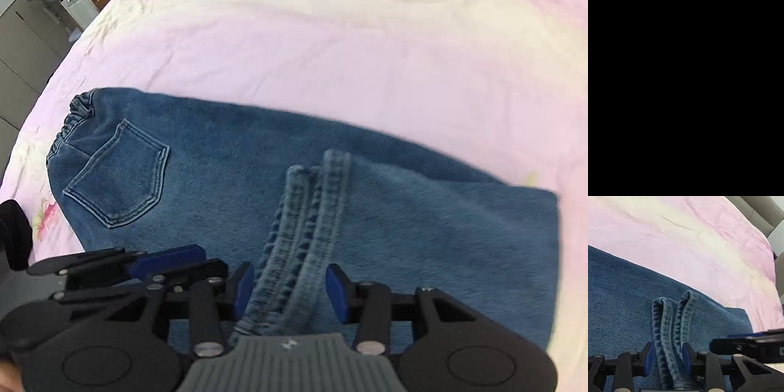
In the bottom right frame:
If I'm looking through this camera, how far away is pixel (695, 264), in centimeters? Approximately 45 centimeters.
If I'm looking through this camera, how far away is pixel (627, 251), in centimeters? Approximately 31 centimeters.
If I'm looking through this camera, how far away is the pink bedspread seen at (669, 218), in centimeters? Approximately 49 centimeters.
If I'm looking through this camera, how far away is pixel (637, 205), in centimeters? Approximately 42 centimeters.
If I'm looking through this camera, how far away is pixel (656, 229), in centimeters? Approximately 42 centimeters.
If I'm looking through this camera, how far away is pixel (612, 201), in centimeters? Approximately 36 centimeters.
